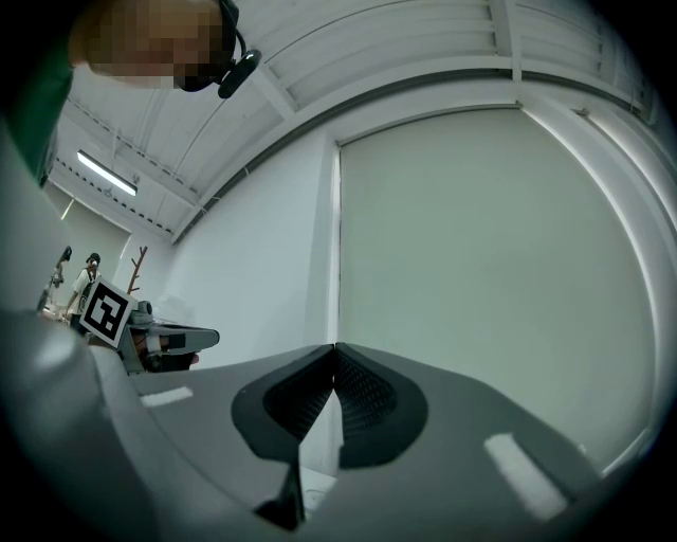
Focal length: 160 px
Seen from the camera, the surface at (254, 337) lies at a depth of 54.7 centimetres.
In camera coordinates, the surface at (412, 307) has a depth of 46.4 centimetres.
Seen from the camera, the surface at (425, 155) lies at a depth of 70.6 centimetres.
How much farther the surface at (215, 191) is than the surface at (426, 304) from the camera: 120.4 centimetres.
